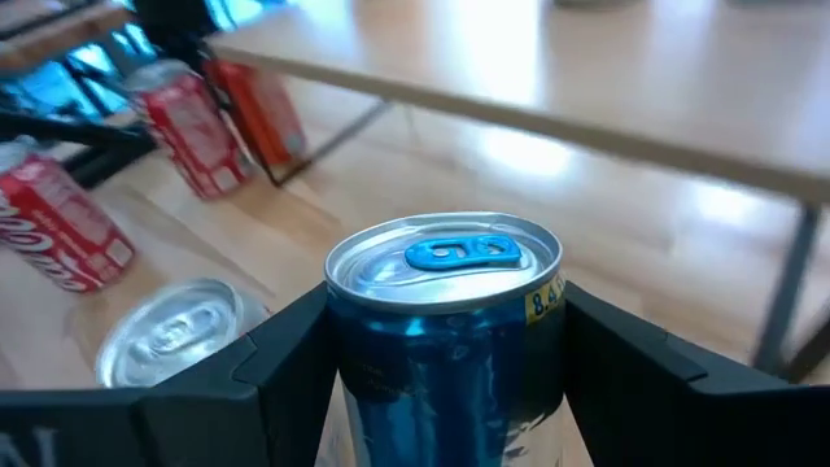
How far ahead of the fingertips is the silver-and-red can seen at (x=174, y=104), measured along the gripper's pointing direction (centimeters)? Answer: approx. 28.2 centimeters
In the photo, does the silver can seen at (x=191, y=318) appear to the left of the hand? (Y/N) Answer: Y
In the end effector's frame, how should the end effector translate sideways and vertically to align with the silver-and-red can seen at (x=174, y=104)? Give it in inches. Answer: 8.6 inches to the left, then 1.3 inches up
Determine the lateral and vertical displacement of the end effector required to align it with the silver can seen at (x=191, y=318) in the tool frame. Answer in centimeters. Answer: 9.9 centimeters to the left, then 3.3 centimeters down
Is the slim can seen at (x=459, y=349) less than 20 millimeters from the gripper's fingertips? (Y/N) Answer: N
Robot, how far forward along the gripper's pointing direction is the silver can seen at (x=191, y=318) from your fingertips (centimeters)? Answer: approx. 4.7 centimeters
